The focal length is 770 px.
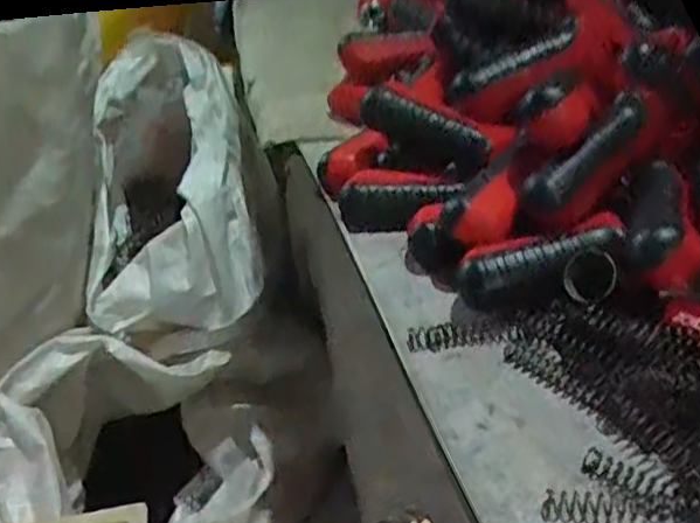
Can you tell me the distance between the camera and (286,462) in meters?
0.839

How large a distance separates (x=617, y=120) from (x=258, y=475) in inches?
21.01

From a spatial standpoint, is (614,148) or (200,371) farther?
(200,371)

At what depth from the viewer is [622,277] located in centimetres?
43.2

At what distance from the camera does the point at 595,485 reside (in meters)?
0.373

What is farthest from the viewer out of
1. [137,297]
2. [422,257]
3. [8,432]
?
[137,297]

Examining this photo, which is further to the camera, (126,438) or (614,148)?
(126,438)

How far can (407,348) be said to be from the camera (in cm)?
47.0

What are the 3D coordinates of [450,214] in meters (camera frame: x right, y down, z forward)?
(0.066, -0.031, 0.505)

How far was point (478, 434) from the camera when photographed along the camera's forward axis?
1.315 feet

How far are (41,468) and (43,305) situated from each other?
0.574ft

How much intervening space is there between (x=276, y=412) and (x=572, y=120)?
547mm

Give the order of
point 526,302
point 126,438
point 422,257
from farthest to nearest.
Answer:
point 126,438, point 422,257, point 526,302

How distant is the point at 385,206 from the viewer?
578 millimetres

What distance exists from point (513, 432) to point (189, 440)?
601 millimetres

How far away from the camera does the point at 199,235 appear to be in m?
0.884

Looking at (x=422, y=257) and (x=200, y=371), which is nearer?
(x=422, y=257)

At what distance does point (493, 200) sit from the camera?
1.640ft

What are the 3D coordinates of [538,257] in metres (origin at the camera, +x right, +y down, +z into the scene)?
(0.117, -0.003, 0.479)

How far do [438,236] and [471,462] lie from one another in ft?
0.596

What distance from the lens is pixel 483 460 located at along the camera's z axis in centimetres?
38.5

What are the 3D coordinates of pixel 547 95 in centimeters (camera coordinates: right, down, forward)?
(12.3, -10.3, 47.9)

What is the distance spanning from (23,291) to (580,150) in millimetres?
497
